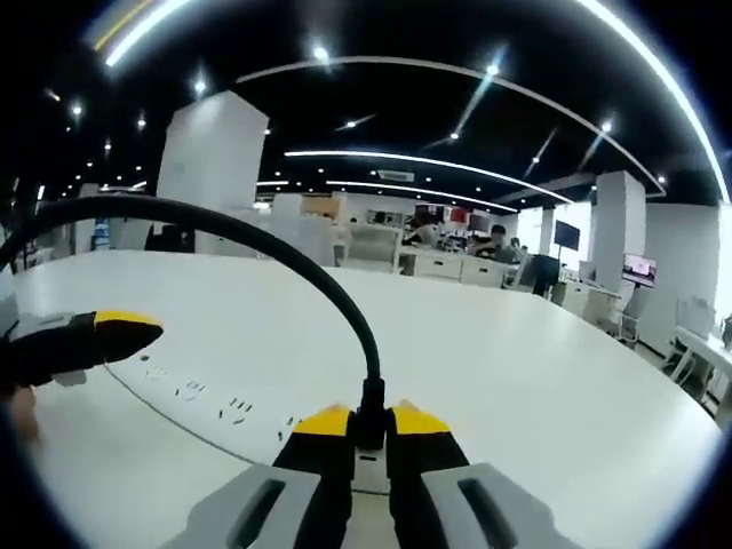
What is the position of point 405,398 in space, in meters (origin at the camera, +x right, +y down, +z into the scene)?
(0.028, 0.082, 0.169)

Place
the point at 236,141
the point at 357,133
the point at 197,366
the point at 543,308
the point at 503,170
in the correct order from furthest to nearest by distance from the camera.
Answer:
the point at 503,170
the point at 357,133
the point at 236,141
the point at 543,308
the point at 197,366

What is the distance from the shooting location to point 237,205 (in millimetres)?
2533

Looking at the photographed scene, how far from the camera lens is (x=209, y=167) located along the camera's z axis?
1.902 meters

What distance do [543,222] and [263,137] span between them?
245.46 inches

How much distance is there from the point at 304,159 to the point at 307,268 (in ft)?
18.485

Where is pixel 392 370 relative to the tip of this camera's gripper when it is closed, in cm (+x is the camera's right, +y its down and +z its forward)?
(1.0, 1.6, 8.1)

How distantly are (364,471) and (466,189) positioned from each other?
18.910ft

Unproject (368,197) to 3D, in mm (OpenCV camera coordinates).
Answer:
(-3, -2032, 5018)

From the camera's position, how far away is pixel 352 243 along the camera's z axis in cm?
189.4

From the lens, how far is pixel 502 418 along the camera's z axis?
0.473 feet

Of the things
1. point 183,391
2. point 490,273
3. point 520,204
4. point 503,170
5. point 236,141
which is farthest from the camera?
point 520,204

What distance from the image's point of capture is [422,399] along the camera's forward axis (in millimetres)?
169

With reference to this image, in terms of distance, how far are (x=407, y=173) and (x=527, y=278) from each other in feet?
12.776

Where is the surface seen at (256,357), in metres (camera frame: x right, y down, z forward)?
(-0.101, 0.061, 0.196)

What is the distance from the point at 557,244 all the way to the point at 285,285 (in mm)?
3664

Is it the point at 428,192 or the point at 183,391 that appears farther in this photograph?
the point at 428,192

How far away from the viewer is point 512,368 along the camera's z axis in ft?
0.711

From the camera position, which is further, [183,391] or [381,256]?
[381,256]

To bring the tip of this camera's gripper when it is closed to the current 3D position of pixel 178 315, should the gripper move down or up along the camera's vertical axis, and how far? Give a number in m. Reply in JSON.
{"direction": "up", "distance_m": 0.023}

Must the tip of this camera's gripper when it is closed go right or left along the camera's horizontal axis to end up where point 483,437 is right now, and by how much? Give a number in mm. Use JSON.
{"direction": "right", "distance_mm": 65}

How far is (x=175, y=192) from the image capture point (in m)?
1.939

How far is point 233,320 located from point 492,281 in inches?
82.79

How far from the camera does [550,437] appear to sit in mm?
114

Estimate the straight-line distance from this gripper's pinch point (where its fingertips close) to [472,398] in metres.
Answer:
0.091

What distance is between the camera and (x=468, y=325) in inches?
13.39

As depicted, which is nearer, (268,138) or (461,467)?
(461,467)
